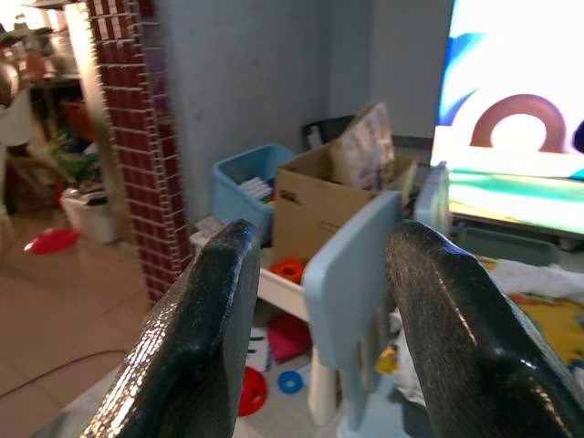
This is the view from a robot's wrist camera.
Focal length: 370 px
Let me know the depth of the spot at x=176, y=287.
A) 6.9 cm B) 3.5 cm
A)
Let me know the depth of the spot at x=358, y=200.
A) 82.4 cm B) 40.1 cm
A)
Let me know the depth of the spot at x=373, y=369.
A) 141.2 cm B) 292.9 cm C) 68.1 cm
C)
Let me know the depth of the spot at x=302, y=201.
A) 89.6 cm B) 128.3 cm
A)
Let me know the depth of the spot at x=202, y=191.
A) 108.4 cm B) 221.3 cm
A)
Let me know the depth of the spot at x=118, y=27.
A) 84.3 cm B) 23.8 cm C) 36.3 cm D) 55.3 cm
A)
